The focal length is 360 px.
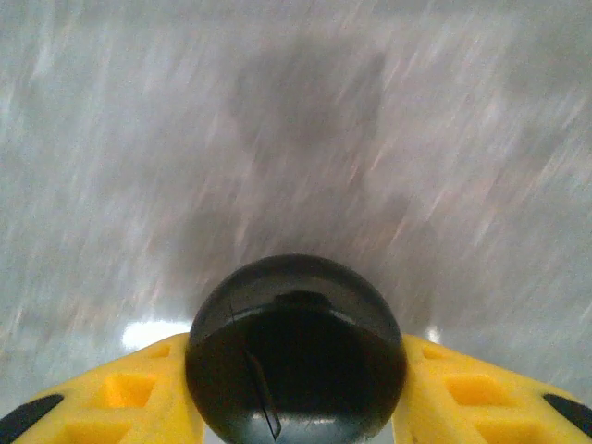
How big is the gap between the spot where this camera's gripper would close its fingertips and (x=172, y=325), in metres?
0.038

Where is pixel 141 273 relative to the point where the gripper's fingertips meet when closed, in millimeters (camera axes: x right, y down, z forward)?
(-43, -21, 4)

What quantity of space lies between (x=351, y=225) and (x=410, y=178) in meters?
0.018

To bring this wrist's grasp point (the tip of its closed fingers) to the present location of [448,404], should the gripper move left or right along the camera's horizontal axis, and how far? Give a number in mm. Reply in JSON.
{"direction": "right", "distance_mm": 25}

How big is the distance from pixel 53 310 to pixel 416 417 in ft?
0.326

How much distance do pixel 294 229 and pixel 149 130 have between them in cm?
4.2

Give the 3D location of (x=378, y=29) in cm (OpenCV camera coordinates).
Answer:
(1.7, -4.0, 7.6)

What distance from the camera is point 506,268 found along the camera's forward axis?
0.093m

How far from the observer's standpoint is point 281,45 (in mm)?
78

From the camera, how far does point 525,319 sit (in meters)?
0.098

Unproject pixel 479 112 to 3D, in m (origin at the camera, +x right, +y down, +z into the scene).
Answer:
(0.041, -0.024, 0.081)

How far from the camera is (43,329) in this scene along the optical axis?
0.104 m

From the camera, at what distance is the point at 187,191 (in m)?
0.089

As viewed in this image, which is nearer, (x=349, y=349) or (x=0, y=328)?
(x=349, y=349)

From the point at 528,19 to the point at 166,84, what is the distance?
7.9 centimetres

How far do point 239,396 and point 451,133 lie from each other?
0.244 ft

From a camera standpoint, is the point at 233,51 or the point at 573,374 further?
the point at 573,374

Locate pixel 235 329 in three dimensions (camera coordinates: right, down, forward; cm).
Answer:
(-1.3, 2.2, 7.3)

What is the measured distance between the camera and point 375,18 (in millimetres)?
76

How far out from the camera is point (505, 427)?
0.058 m

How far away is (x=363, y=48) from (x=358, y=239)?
44 millimetres

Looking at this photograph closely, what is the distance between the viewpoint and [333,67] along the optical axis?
0.259 ft

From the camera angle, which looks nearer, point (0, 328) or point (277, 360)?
point (277, 360)

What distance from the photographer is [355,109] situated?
0.268ft
